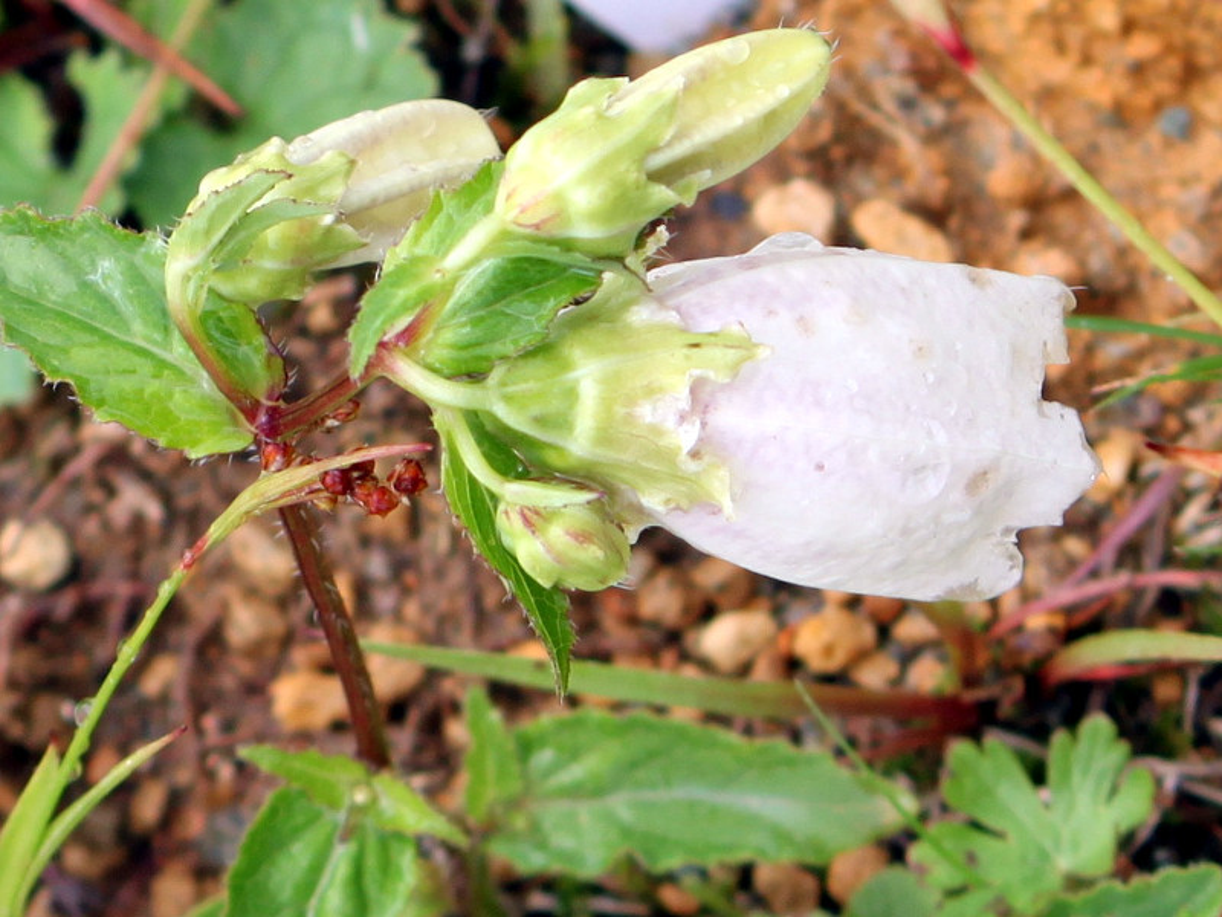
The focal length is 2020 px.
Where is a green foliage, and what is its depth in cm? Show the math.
Position in the image: (666, 797)
Endpoints: (474, 790), (892, 809)
Size in pixels = sqrt((892 - 474)^2 + (809 - 790)^2) = 418 px
Physical size ≈ 5.8 cm
Distance from the camera = focal length * physical size / size in pixels = 2020 * 5.8 / 418 = 28.0 cm
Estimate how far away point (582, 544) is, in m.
0.188
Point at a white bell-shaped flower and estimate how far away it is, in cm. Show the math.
Position in the image: (879, 417)
Endpoints: (656, 295), (1077, 494)
Size in pixels = sqrt((1077 - 656)^2 + (494 - 295)^2) = 466 px
Physical size ≈ 4.3 cm
Distance from the camera = focal length * physical size / size in pixels = 2020 * 4.3 / 466 = 18.6 cm
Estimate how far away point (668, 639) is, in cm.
31.5
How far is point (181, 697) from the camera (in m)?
0.325
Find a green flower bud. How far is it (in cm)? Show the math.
Position in the image: (659, 136)
Endpoints: (500, 216), (827, 51)
Size in pixels = sqrt((827 - 500)^2 + (216 - 51)^2) = 366 px
Physical size ≈ 3.4 cm
Distance from the camera = focal length * physical size / size in pixels = 2020 * 3.4 / 366 = 18.8 cm
